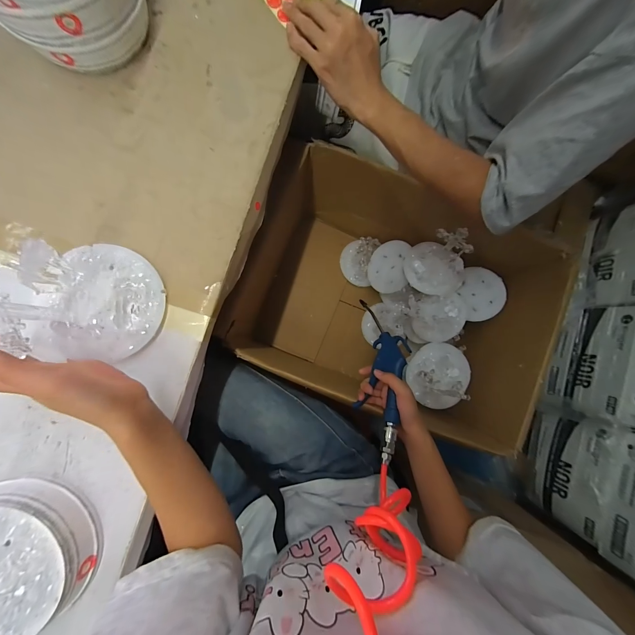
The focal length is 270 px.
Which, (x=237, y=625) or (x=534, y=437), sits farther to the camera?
(x=534, y=437)

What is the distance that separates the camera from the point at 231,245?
32.7cm

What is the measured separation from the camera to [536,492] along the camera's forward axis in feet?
3.242

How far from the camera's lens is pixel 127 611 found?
242mm

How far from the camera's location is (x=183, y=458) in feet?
0.927

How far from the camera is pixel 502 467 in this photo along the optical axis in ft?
3.580

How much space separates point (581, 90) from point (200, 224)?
418 mm

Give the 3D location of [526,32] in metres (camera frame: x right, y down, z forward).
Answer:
(0.272, -0.370, 0.352)

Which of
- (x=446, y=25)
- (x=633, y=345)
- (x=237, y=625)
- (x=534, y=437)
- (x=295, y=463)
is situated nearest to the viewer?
(x=237, y=625)

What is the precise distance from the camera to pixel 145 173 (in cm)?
32.3

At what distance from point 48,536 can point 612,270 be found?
159.7 cm

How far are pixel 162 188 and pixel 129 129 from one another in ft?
0.251

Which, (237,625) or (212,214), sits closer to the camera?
(237,625)

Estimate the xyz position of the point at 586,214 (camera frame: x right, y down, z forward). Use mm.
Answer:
(1161, -445, 1171)

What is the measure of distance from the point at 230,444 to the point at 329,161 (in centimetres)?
56.7

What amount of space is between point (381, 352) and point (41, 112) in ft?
1.764

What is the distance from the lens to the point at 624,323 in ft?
2.991

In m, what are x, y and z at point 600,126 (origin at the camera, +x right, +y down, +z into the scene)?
(0.274, -0.185, 0.263)

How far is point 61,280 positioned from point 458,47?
74.1 centimetres

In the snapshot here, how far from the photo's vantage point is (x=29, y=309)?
24.6 centimetres

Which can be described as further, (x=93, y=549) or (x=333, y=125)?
(x=333, y=125)

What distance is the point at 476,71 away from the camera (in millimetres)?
442

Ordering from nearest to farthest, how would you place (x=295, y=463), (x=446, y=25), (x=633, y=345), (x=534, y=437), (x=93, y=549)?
(x=93, y=549)
(x=295, y=463)
(x=446, y=25)
(x=633, y=345)
(x=534, y=437)
